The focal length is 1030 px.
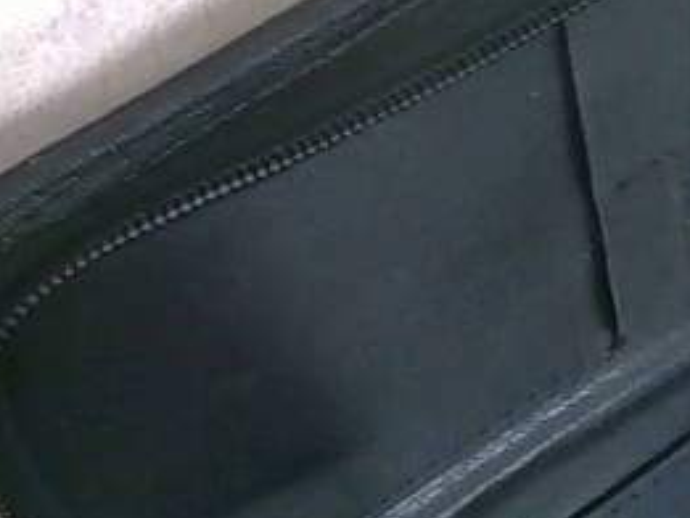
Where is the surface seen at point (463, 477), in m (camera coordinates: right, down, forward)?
(0.021, 0.040, 0.187)

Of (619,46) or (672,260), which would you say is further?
(672,260)

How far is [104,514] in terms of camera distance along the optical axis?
15.2 centimetres

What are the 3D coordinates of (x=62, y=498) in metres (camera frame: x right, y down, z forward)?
(-0.042, 0.035, 0.147)

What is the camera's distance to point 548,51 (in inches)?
6.61

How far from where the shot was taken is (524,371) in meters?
0.186

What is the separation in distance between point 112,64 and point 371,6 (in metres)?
0.037

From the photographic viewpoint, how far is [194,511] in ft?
0.528

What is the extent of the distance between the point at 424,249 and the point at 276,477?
0.044m

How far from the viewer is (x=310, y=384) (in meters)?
0.165

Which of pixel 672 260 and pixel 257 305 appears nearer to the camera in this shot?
pixel 257 305

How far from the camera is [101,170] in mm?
137

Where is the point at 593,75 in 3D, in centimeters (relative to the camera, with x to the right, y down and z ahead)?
(3.9, -2.9, 17.2)

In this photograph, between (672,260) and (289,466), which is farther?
(672,260)

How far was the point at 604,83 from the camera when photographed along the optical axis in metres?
0.174

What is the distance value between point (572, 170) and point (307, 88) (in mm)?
53

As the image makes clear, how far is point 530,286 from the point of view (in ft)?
0.592

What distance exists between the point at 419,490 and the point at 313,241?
0.174 feet

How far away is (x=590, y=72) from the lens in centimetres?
17.2

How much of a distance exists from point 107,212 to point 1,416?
0.103 feet
